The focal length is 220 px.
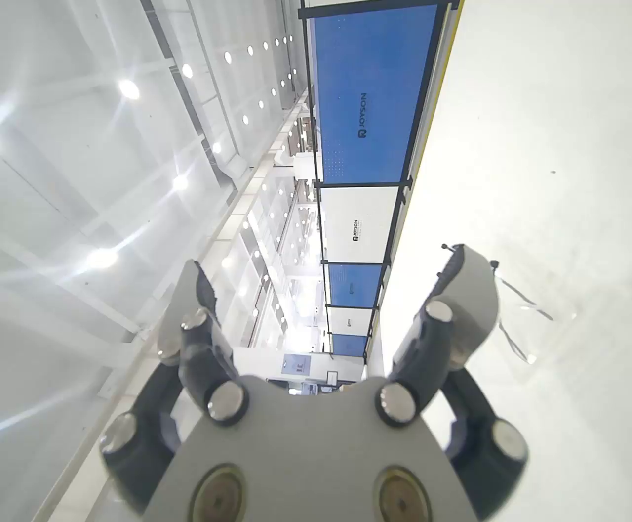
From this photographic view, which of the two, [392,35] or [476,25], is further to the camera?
[392,35]

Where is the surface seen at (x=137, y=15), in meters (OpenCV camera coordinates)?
(-2.381, -2.801, 2.656)

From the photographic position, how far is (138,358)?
9.982 feet

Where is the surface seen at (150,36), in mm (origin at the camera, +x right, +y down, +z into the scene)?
(-2361, -2704, 2845)

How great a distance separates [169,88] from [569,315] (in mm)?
4544

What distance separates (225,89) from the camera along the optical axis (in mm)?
4120

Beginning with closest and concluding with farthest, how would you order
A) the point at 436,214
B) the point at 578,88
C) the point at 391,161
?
the point at 578,88 < the point at 436,214 < the point at 391,161

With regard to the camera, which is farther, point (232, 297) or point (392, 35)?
point (232, 297)

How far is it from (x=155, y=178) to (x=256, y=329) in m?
3.699

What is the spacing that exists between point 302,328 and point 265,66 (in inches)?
257.47

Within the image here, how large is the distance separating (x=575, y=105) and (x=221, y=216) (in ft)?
15.975

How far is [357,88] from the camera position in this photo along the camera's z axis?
1.442 metres

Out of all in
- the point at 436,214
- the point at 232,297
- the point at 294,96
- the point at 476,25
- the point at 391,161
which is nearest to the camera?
the point at 476,25

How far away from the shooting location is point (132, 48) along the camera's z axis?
266.8cm

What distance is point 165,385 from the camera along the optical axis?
0.239 feet

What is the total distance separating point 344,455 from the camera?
4.8 centimetres

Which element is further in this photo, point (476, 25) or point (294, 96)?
point (294, 96)

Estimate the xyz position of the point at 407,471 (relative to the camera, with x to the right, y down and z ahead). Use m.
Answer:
(0.016, 0.048, 0.046)

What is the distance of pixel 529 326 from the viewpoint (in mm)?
183

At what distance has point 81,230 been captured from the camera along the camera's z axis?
2.387m

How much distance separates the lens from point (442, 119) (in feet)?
1.205

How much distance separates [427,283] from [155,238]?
3877 mm

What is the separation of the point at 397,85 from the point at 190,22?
393.5cm
